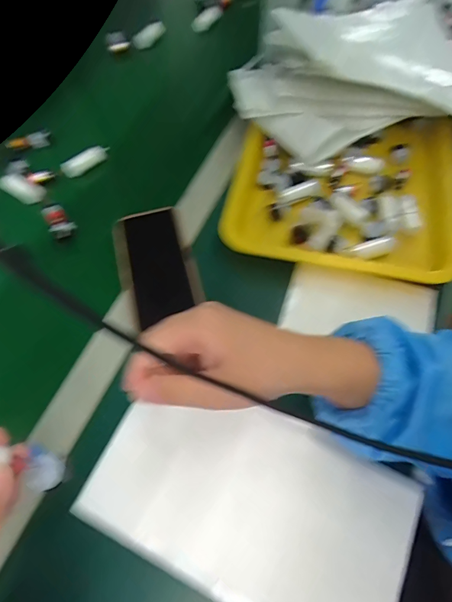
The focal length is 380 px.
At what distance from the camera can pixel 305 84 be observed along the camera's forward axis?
0.46m

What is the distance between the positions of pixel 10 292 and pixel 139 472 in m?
0.28

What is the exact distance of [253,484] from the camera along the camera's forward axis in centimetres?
32.9

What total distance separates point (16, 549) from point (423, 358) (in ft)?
1.18

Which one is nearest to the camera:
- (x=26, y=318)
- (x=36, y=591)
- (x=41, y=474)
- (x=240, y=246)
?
(x=41, y=474)

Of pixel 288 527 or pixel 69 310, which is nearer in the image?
pixel 288 527

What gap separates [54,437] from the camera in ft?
1.17

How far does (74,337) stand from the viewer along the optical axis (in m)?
0.48

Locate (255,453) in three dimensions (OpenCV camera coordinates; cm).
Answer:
(2.6, 13.6, 33.5)

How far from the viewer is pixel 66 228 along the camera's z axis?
45.8cm

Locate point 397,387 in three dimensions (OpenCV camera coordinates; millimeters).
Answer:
(126, 64, 277)

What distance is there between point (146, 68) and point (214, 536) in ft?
2.93

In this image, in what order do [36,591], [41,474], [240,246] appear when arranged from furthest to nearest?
1. [240,246]
2. [36,591]
3. [41,474]

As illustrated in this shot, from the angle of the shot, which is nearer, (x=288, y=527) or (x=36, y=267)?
(x=288, y=527)

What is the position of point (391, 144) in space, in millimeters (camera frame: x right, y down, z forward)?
(220, -207, 500)

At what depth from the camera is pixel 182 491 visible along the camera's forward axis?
1.072 feet

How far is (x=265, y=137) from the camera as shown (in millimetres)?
490

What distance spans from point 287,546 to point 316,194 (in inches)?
14.43

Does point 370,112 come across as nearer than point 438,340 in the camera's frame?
No

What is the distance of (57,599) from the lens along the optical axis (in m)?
0.30

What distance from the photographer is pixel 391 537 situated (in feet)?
1.01

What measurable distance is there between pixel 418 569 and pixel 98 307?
0.42 meters

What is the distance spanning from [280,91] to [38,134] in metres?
0.34
